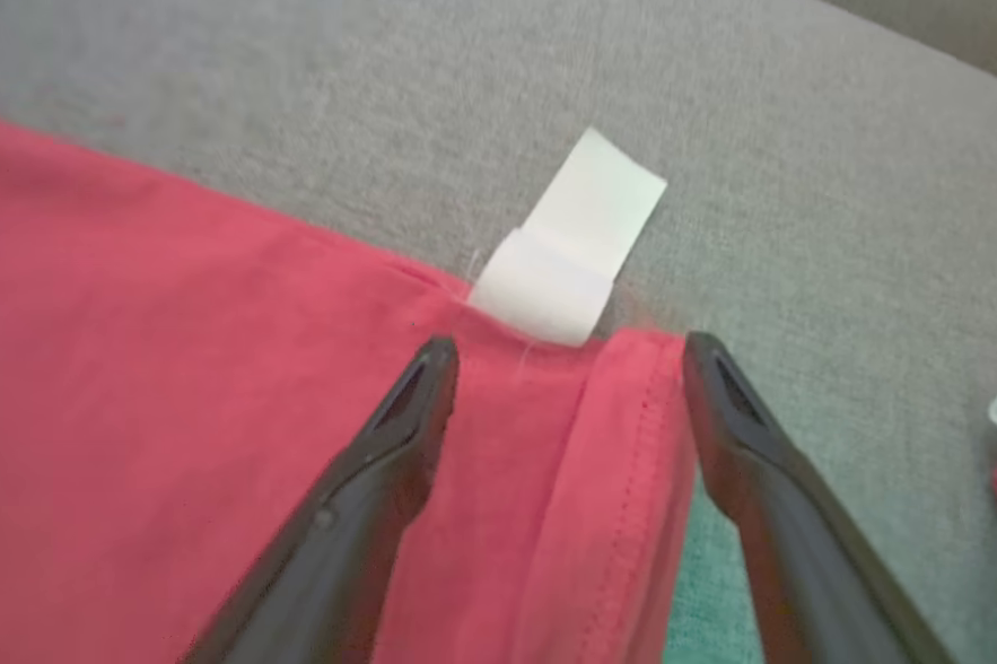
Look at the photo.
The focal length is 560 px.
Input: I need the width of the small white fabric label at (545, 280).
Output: 2.5 centimeters
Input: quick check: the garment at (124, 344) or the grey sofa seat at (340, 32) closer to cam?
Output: the garment
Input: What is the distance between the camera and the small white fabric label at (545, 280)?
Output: 12.0 centimeters
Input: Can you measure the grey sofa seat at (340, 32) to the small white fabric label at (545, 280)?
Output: 9.0 centimeters
